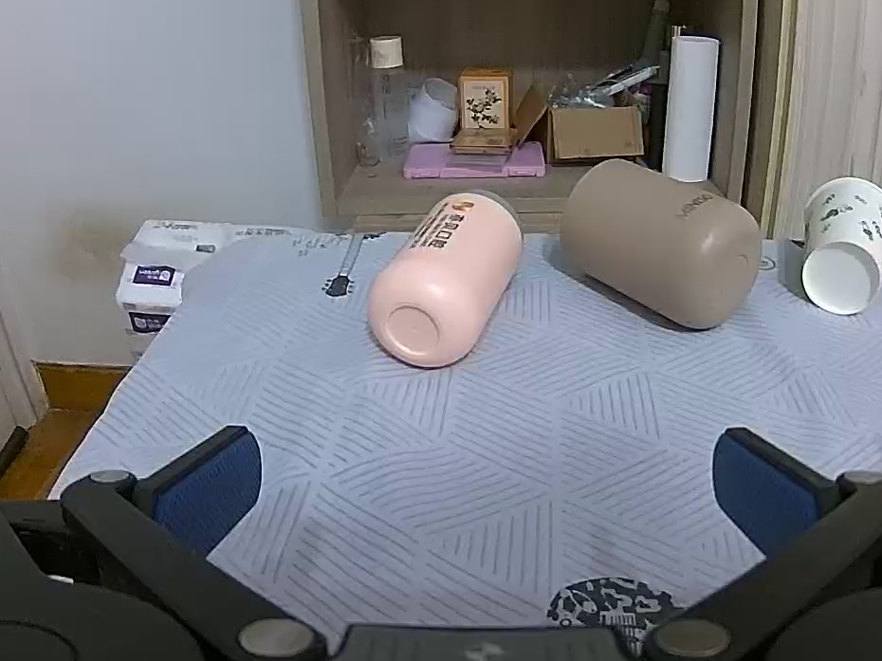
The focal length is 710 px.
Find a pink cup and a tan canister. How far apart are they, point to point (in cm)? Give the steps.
Pink cup: at (431, 304), depth ≈ 33.9 cm
Tan canister: at (662, 241), depth ≈ 37.1 cm
Gap in the image plane ≈ 12.5 cm
Depth gap = 37.1 - 33.9 = 3.2 cm
Distance = √(gap in the image plane² + depth gap²) = √(12.5² + 3.2²) = 12.9 cm
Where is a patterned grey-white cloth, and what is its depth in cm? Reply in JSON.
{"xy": [515, 476], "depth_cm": 29.3}
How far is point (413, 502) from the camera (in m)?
0.276
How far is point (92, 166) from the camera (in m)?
1.150
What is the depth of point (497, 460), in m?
0.303
